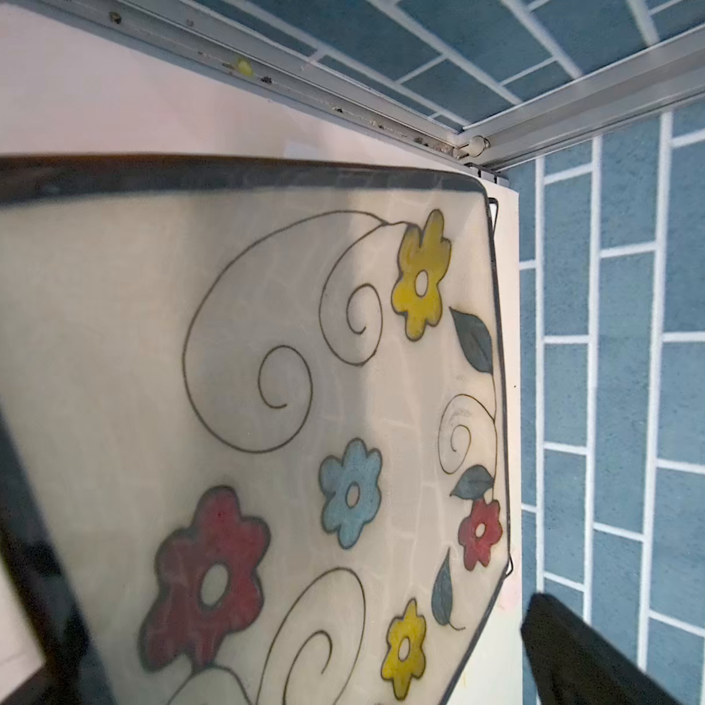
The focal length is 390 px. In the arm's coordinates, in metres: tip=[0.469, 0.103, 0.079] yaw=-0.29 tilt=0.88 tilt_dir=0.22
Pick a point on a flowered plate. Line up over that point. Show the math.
Flowered plate: at (207, 341)
Where the gripper would land: (257, 571)
Error right in the image ≈ -0.014 m
Error up in the image ≈ 0.061 m
Image right, in the arm's axes = (cos(yaw), sin(yaw)) = (cos(-0.29), sin(-0.29)) = (0.958, -0.286)
Image up, in the arm's axes = (-sin(yaw), cos(yaw)) = (0.286, 0.958)
Move = error right × image right + error up × image up = -0.014 × (0.958, -0.286) + 0.061 × (0.286, 0.958) = (0.004, 0.062) m
New position = tip + move = (0.469, 0.103) + (0.004, 0.062) = (0.473, 0.165) m
Distance to move = √(0.004² + 0.062²) = 0.062 m
Lined up already (within 0.02 m)? 0.062 ≥ 0.02, so no
